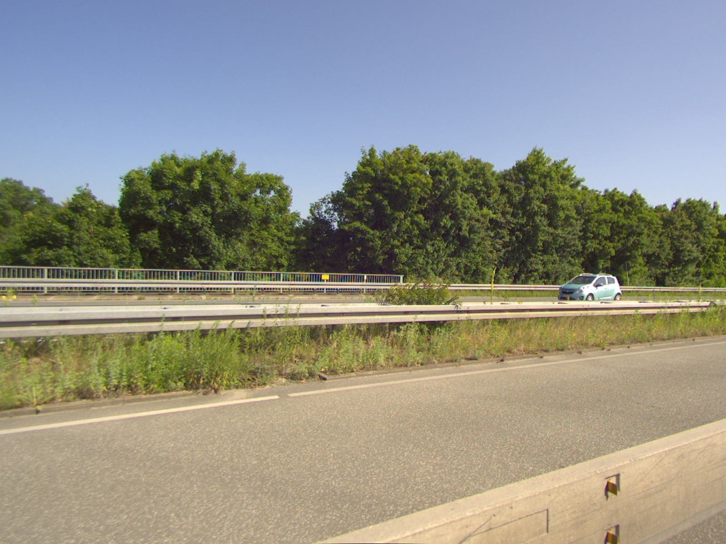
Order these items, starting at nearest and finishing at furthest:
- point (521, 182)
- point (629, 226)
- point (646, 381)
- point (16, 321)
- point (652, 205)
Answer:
point (16, 321) → point (646, 381) → point (521, 182) → point (629, 226) → point (652, 205)

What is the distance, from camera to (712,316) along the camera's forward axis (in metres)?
12.6

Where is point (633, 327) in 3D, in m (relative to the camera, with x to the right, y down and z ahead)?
(6.73, 1.33, 10.93)

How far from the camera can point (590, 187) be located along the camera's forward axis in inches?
1586

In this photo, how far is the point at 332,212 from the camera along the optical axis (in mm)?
33414

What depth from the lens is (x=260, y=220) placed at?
2731 cm

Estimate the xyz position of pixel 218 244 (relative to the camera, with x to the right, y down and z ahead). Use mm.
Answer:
(-7279, -1348, 22828)

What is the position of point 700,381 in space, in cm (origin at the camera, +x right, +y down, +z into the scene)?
(517, 161, 671)

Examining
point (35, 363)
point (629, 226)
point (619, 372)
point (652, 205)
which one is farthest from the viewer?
point (652, 205)

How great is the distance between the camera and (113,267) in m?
19.2

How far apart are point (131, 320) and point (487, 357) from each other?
577cm

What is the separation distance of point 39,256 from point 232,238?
8.09m

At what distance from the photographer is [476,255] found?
105 ft

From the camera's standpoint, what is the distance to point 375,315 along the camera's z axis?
8115 millimetres

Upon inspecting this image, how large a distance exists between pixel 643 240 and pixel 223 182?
36.2 meters

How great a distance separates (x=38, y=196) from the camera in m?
67.2

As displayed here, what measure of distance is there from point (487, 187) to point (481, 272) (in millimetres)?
5955

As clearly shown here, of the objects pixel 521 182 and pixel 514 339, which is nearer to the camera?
pixel 514 339

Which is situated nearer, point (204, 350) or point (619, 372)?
point (204, 350)

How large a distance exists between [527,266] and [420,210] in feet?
30.5

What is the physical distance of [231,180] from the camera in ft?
79.8

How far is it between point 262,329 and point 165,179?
18.0 meters

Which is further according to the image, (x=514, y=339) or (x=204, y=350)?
(x=514, y=339)
